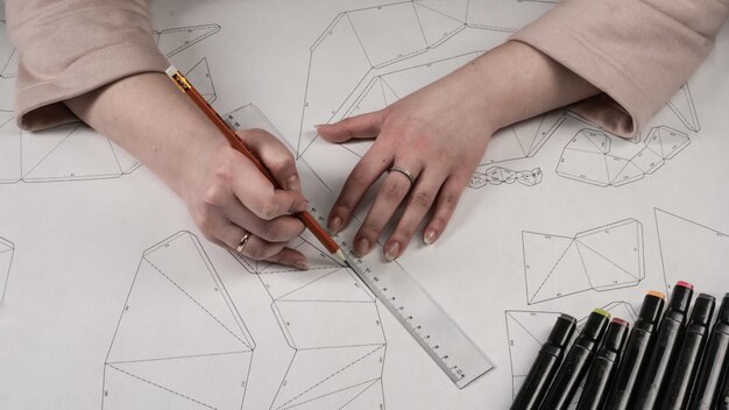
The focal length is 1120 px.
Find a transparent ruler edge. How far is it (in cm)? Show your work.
Pixel: (412, 285)
Endpoints: (240, 108), (475, 379)
Size in the image = sqrt((475 - 240)**2 + (379 - 108)**2) = 359 px
Real size ~ 27.4 cm
Depth = focal length * real size / size in the image = 1120 * 27.4 / 359 = 85.5 cm
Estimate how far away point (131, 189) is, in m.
0.95
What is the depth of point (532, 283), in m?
0.90
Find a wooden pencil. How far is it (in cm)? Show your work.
Pixel: (250, 156)
Endpoints: (169, 68), (344, 261)
Size in the image = sqrt((344 - 169)**2 + (261 - 68)**2) = 261 px
Real size ~ 19.4 cm
Depth = focal length * real size / size in the image = 1120 * 19.4 / 261 = 83.2 cm
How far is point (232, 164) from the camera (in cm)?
82.4
